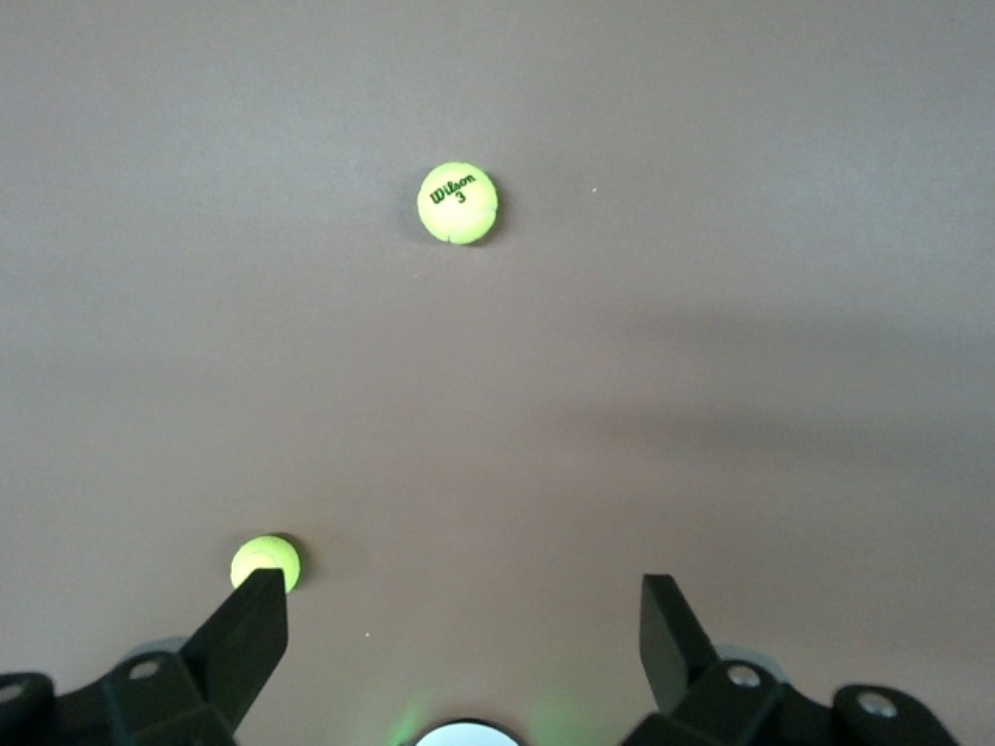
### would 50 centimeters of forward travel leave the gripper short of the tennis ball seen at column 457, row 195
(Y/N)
N

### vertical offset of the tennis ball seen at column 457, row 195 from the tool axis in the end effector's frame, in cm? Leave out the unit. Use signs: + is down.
-18.4

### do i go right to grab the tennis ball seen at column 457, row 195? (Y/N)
N

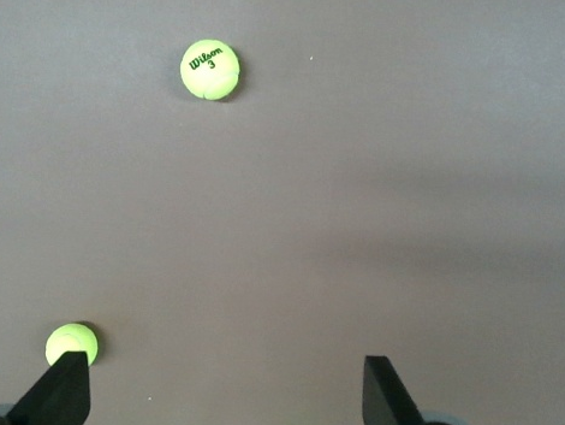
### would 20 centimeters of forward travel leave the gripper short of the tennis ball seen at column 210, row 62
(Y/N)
Y

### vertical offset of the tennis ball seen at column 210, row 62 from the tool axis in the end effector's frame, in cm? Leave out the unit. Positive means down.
-19.0

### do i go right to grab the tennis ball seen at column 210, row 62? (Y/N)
N

